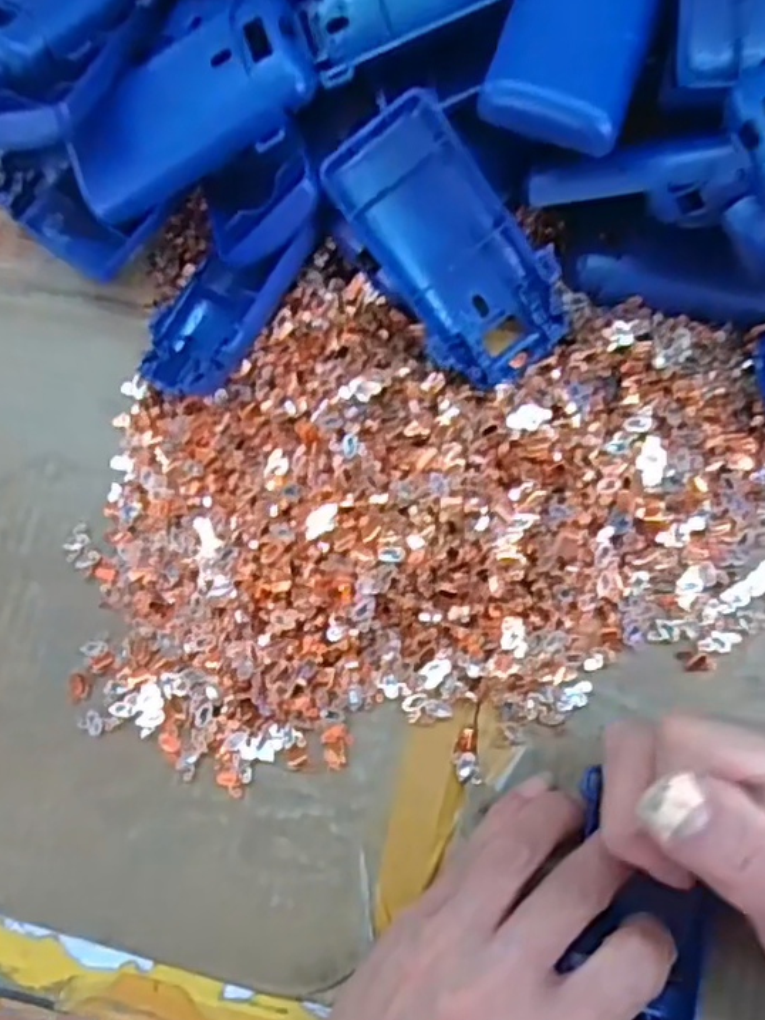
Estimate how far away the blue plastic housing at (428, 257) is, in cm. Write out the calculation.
Edges: (365, 125), (535, 361)
True size ≈ 10.3 cm
Size in pixels = √((535 − 365)² + (361 − 125)²) = 291 px
Focal length ≈ 870 px
Distance from the camera = focal length × true size ÷ size in pixels = 870 × 10.3 ÷ 291 = 30.8 cm
